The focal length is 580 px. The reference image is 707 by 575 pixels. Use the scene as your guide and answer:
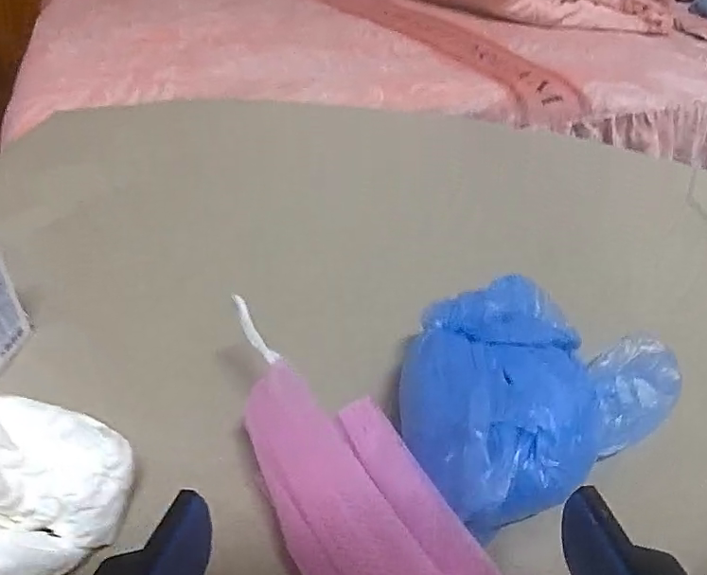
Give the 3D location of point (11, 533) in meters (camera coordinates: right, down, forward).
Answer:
(-0.094, 0.064, 0.128)

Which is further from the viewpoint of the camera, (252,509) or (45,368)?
(45,368)

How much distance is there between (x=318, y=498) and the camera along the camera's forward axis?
140 millimetres

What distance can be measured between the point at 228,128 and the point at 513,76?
1.636 ft

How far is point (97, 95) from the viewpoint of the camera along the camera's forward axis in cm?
59.0

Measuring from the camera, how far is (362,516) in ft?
0.436

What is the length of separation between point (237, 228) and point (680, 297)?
0.716 feet

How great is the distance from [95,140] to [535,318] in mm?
317

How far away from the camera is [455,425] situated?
0.147m

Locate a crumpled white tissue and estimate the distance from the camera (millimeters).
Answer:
[8, 512], 130 millimeters

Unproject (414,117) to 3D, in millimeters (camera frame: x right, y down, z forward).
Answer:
(41, -119, 392)

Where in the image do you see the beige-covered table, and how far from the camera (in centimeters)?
(387, 189), 31.0 centimeters

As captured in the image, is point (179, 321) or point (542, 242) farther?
point (542, 242)

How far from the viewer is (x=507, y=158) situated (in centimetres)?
34.8

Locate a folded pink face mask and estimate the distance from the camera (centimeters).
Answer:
[378, 549], 12.7 centimeters

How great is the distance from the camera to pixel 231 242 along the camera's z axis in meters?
0.267

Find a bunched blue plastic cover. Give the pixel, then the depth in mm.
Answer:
(501, 398), 152 mm

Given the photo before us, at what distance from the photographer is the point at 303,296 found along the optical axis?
9.37 inches

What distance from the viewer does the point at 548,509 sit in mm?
149

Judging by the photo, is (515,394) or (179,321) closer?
(515,394)
